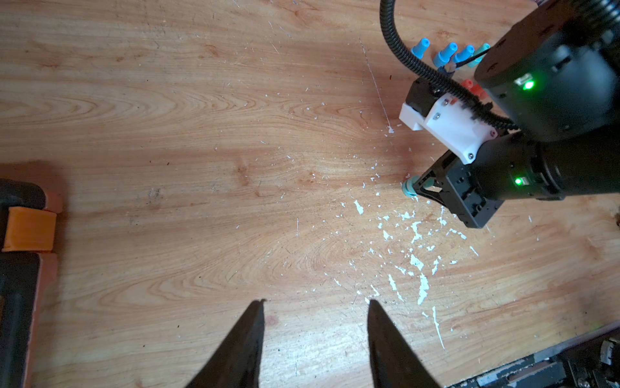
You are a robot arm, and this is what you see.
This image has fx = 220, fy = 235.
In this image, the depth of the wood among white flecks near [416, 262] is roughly 0.313 metres.
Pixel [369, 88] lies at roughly 0.371 metres from the camera.
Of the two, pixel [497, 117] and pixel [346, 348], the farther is pixel [346, 348].
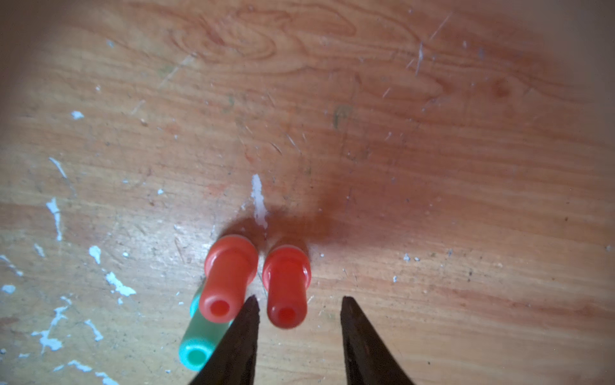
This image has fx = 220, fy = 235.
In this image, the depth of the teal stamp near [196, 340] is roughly 0.092 metres.
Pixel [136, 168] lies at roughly 0.107 metres from the camera.
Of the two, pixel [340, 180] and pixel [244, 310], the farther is pixel [340, 180].
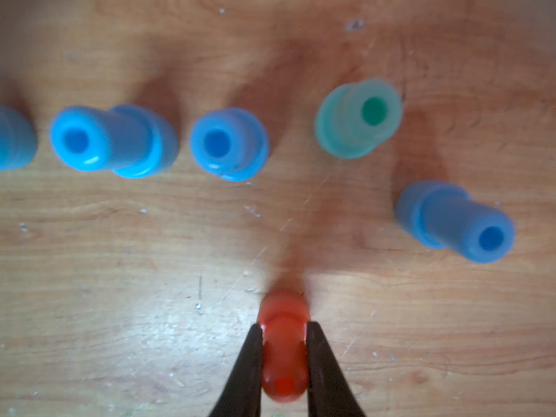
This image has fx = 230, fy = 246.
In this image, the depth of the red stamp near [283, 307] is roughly 0.104 metres.
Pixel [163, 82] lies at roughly 0.101 metres from the camera.
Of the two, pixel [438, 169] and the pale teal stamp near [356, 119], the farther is pixel [438, 169].
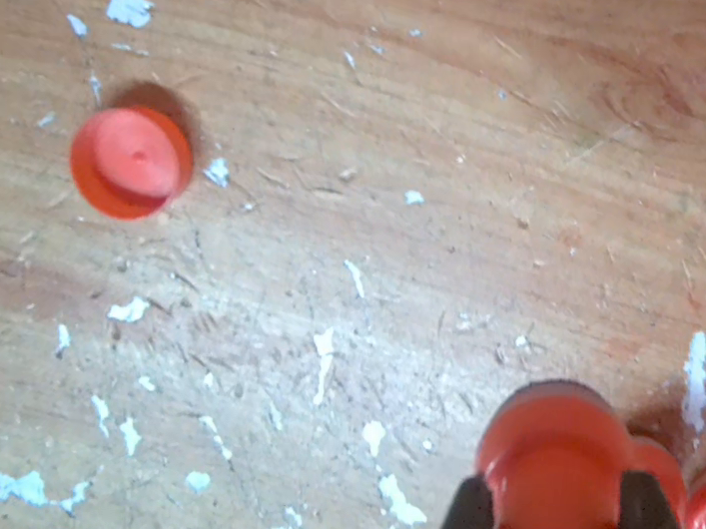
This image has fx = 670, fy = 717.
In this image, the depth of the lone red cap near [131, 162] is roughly 0.191 metres.
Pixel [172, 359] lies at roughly 0.213 metres from the camera.
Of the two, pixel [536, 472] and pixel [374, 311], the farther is pixel [374, 311].
